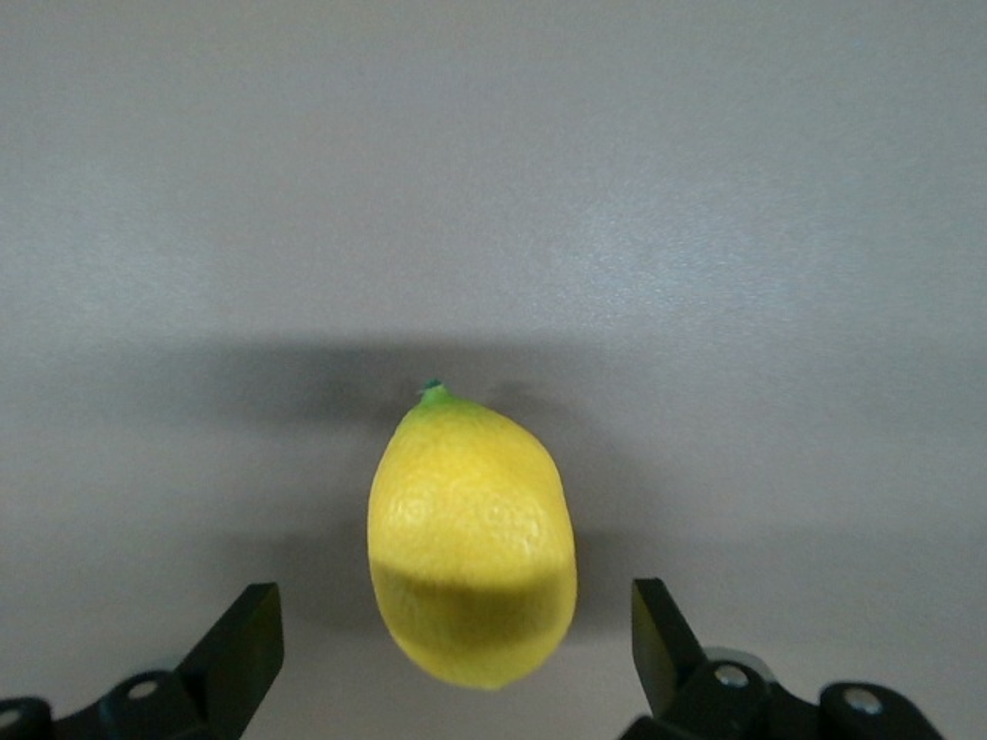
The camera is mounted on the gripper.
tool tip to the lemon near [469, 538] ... 2.2 cm
